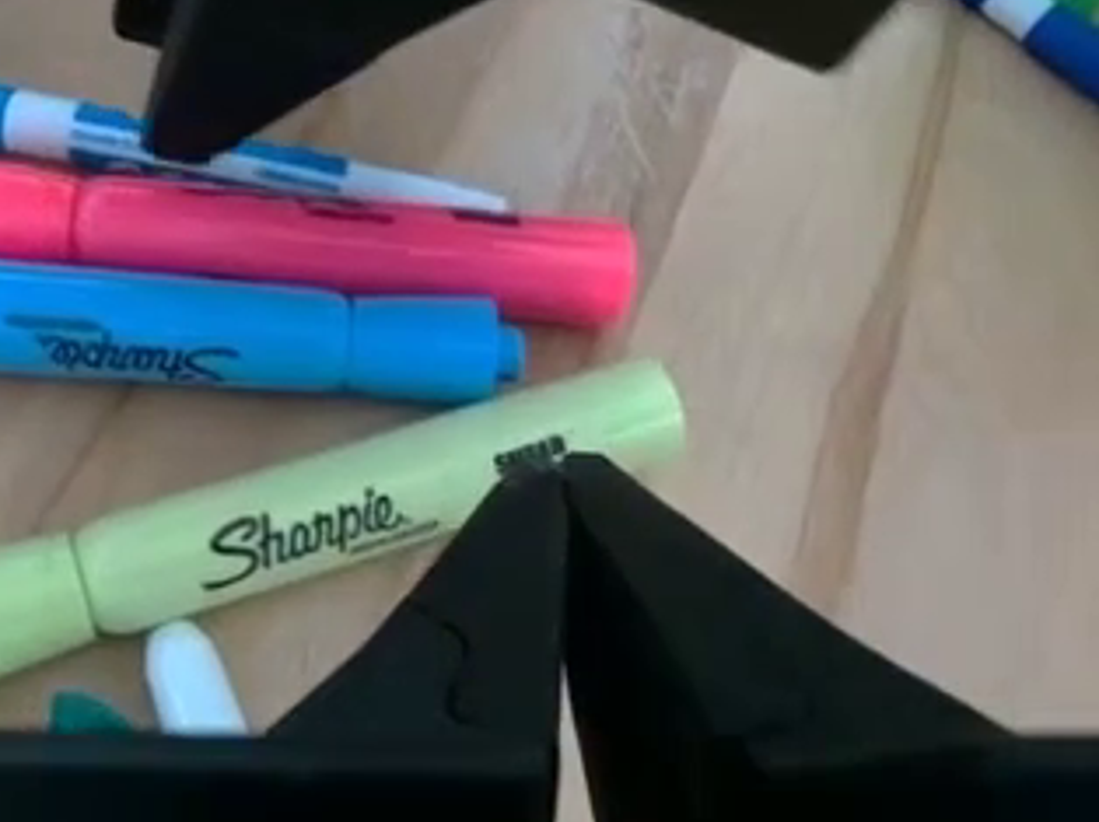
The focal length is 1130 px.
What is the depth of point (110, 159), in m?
0.198
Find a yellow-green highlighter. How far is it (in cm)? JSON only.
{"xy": [278, 529], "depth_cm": 16.0}
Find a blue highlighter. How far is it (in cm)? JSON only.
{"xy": [103, 327], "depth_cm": 17.1}
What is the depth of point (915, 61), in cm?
25.0
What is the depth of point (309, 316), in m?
0.177
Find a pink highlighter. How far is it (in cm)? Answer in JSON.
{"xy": [260, 229], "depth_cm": 18.3}
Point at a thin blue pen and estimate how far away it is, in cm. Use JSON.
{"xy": [71, 127], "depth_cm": 19.6}
